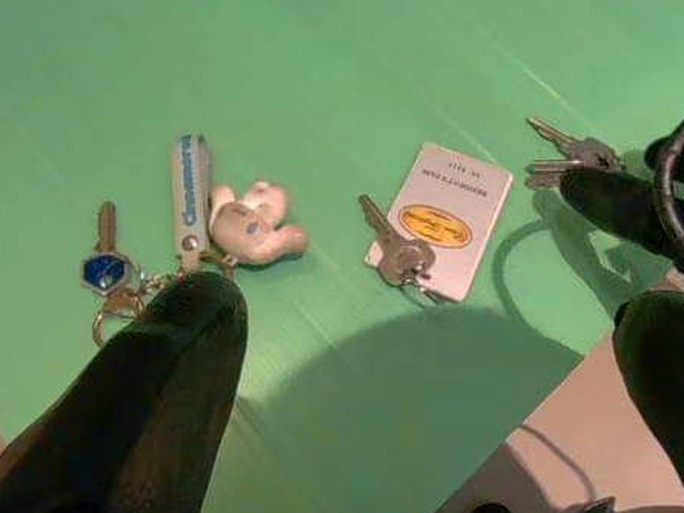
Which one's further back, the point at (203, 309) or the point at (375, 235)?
the point at (375, 235)
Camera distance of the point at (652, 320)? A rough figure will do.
9cm
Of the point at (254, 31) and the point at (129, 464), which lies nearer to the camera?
the point at (129, 464)
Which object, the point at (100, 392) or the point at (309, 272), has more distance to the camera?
the point at (309, 272)
